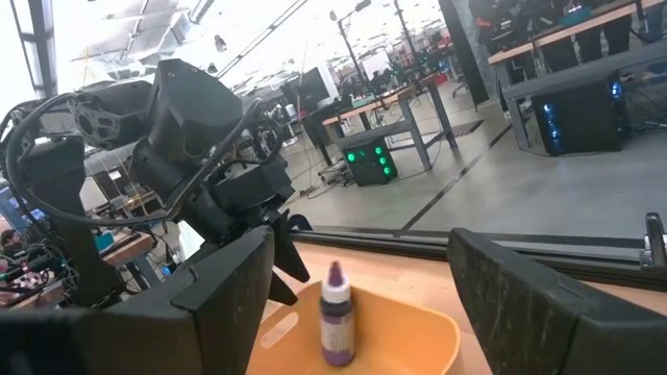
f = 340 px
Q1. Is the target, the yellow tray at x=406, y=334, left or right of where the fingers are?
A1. right

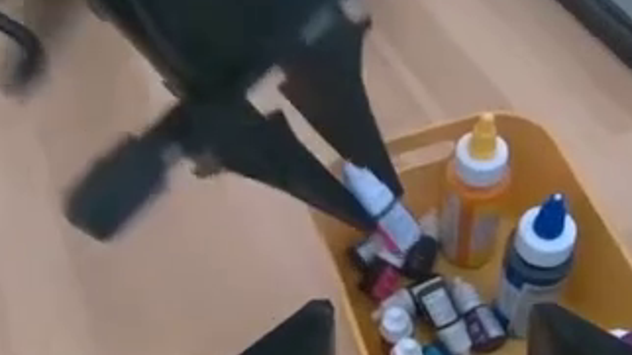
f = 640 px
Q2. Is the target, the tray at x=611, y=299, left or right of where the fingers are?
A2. right

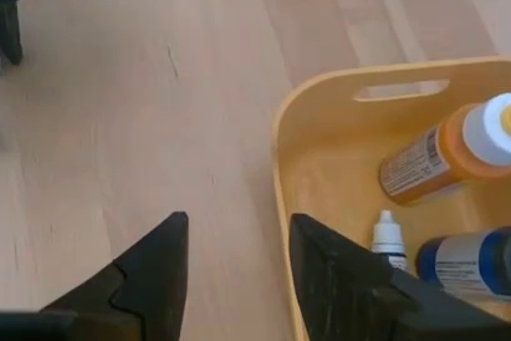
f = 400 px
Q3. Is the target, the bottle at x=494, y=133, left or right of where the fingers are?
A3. right

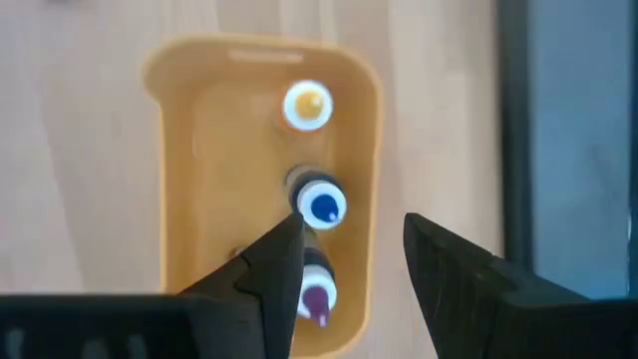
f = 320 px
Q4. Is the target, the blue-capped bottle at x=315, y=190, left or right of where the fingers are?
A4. left

